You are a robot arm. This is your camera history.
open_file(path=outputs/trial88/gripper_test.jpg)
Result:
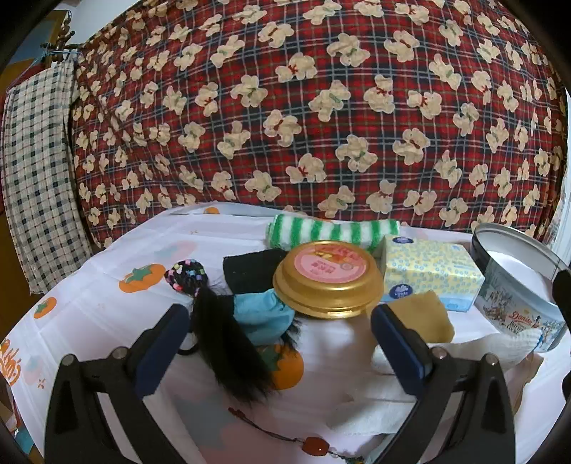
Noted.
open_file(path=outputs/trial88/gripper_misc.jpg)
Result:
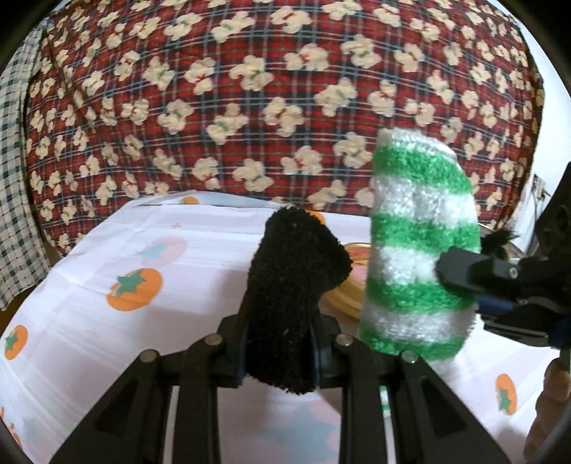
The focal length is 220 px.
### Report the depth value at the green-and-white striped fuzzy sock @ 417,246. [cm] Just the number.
7.9

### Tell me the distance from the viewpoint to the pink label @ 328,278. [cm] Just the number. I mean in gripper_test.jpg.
19.8

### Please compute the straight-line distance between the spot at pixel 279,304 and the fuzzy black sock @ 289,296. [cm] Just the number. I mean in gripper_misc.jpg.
0.7

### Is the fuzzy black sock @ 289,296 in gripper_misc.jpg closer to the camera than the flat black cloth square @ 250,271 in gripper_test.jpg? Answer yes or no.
yes

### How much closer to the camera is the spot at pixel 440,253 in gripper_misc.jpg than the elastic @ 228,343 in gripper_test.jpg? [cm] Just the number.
8.0

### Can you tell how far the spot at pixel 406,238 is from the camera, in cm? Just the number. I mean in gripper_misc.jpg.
7.9

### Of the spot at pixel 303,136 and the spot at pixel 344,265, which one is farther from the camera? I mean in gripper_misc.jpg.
spot at pixel 303,136

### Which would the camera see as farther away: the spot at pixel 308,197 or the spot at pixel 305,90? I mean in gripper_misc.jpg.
spot at pixel 308,197

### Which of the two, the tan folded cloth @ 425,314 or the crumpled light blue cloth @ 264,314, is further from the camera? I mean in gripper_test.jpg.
crumpled light blue cloth

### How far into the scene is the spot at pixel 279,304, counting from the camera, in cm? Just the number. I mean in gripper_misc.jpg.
9.9

